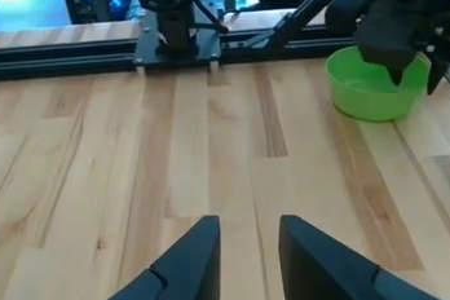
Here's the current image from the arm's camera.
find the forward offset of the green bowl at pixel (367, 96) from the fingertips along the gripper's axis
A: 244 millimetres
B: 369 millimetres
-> B
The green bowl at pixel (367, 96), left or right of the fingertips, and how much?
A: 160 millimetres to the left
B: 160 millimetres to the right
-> B
